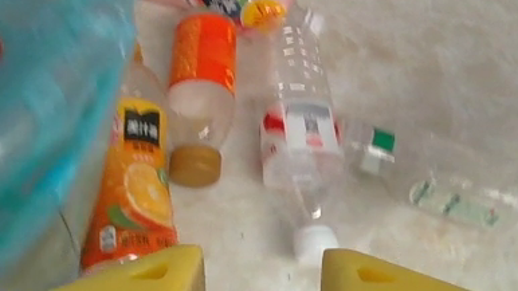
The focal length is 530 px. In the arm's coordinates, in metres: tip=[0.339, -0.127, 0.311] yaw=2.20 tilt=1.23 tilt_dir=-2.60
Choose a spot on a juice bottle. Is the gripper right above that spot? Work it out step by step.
Juice bottle: at (128, 184)
Going straight down, the gripper lands: below the image
Offset right in the image ≈ -0.037 m
Offset up in the image ≈ 0.153 m
Image right, in the arm's axes = (cos(yaw), sin(yaw)) = (cos(2.20), sin(2.20)) = (-0.589, 0.808)
Image up, in the arm's axes = (-sin(yaw), cos(yaw)) = (-0.808, -0.589)
Move = offset right · image right + offset up · image up = -0.037 · (-0.589, 0.808) + 0.153 · (-0.808, -0.589) = (-0.102, -0.120) m
Goal = tip + move = (0.339, -0.127) + (-0.102, -0.120) = (0.237, -0.247) m
Distance to move = √((-0.102)² + (-0.120)²) = 0.157 m
Lined up (within 0.02 m)? 0.157 ≥ 0.02, so no
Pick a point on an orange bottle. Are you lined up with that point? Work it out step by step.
Orange bottle: at (201, 70)
Going straight down, the gripper lands: below the image
Offset right in the image ≈ 0.003 m
Offset up in the image ≈ 0.267 m
Image right, in the arm's axes = (cos(yaw), sin(yaw)) = (cos(2.20), sin(2.20)) = (-0.589, 0.808)
Image up, in the arm's axes = (-sin(yaw), cos(yaw)) = (-0.808, -0.589)
Move = offset right · image right + offset up · image up = 0.003 · (-0.589, 0.808) + 0.267 · (-0.808, -0.589) = (-0.218, -0.155) m
Goal = tip + move = (0.339, -0.127) + (-0.218, -0.155) = (0.121, -0.282) m
Distance to move = √((-0.218)² + (-0.155)²) = 0.267 m
Lined up (within 0.02 m)? 0.267 ≥ 0.02, so no
